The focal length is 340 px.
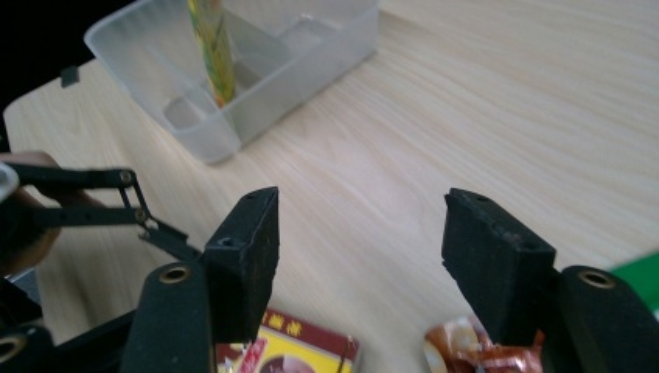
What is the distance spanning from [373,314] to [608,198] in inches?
6.52

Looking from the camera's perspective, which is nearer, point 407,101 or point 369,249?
point 369,249

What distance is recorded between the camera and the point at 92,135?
358 mm

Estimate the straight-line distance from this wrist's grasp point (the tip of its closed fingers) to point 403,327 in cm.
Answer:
11.3

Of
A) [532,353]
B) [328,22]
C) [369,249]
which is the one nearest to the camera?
[532,353]

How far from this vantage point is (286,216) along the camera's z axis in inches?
9.85

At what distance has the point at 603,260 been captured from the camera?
19.1 centimetres

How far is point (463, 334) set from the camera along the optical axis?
0.177 metres

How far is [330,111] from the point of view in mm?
308

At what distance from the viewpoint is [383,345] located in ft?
0.615

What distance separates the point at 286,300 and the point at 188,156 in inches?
6.79

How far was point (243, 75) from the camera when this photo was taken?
1.195 feet

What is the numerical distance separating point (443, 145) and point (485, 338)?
141 millimetres

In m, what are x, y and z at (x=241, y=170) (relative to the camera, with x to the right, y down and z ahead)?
(-0.074, -0.014, 0.286)

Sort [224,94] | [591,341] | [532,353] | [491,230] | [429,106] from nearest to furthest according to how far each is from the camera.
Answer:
[591,341]
[491,230]
[532,353]
[224,94]
[429,106]

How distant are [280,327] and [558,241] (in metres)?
0.171

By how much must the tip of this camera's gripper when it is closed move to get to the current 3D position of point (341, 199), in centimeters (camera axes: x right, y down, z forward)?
(0.0, 0.3, 13.8)

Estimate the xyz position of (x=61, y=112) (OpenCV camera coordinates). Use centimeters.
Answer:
(-31.7, -8.8, 39.7)

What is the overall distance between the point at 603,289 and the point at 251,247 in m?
0.067

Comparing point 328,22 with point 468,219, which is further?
point 328,22

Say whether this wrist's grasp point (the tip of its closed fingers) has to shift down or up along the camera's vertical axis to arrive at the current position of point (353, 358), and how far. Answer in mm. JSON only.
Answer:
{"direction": "down", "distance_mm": 78}

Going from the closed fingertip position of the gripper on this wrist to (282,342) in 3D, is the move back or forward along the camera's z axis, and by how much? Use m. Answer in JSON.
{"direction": "forward", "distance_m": 0.064}

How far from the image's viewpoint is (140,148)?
330 mm

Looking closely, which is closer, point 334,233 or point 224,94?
point 334,233

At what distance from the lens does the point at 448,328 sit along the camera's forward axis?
0.180 m

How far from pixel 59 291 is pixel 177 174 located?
0.121 meters

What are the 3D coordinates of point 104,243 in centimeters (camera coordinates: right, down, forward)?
(-18.0, 4.5, 26.9)
